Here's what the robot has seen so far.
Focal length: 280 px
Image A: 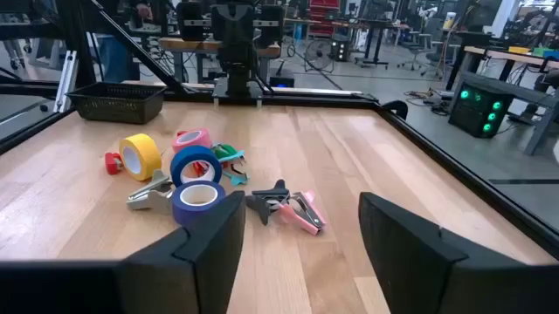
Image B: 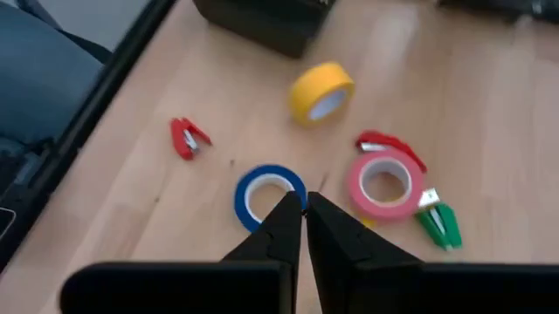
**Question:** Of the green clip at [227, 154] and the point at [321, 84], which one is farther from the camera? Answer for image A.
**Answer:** The point at [321, 84].

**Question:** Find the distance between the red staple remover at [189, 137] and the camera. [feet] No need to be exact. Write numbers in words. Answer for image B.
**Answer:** One foot.

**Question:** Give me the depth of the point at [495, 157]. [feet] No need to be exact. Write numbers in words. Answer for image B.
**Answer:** One foot.

